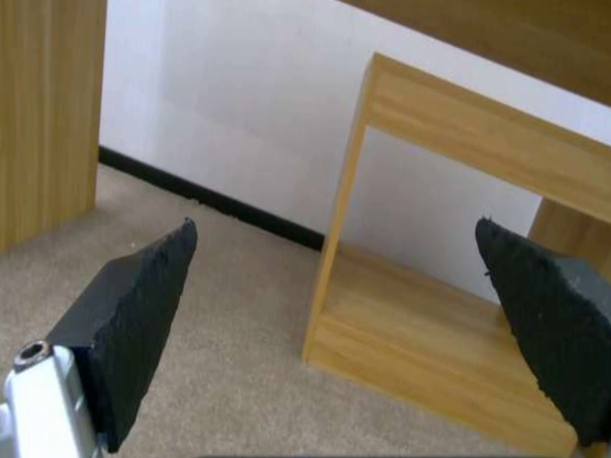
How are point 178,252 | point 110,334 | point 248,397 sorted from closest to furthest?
1. point 110,334
2. point 178,252
3. point 248,397

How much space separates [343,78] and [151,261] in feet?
3.504

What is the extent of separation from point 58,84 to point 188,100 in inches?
16.87

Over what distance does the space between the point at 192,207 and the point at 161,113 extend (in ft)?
0.862

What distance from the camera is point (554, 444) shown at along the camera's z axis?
70.2 cm

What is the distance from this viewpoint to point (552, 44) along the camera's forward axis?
29.42 inches

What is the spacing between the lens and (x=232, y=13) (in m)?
1.078

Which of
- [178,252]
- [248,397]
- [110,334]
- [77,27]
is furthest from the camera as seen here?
[77,27]

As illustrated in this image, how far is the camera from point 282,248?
3.755 ft

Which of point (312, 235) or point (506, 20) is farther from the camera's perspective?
point (312, 235)

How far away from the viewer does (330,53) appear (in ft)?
3.514

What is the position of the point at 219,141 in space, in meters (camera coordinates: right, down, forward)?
(-0.293, -0.223, 1.172)

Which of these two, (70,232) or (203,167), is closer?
(70,232)

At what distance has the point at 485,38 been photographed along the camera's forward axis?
2.509 feet

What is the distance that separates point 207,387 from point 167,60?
86.9 cm

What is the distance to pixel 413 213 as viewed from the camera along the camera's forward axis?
1139 millimetres

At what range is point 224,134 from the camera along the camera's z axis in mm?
1166

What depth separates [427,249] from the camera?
3.802ft

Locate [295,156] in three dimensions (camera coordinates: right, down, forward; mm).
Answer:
(-36, -182, 1154)

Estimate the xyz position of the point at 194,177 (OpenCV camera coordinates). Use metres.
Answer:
(-0.391, -0.135, 1.208)

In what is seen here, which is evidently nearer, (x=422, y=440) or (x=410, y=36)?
(x=422, y=440)

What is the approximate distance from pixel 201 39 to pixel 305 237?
59.0cm

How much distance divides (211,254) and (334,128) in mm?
491
